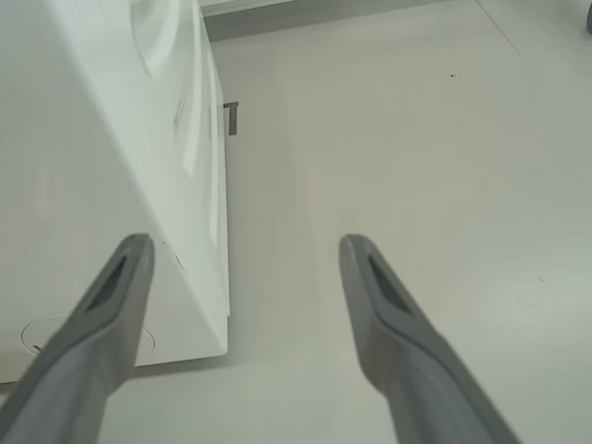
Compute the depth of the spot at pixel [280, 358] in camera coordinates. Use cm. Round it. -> 42
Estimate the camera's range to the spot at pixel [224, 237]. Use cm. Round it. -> 48
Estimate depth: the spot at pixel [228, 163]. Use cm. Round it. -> 60
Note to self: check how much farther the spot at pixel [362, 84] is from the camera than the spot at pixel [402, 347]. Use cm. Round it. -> 61
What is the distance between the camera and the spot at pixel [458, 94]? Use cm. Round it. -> 65
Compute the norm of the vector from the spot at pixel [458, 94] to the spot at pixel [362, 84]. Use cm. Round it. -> 13
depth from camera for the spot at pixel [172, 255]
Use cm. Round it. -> 29
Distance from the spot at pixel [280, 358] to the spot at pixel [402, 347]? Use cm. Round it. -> 36
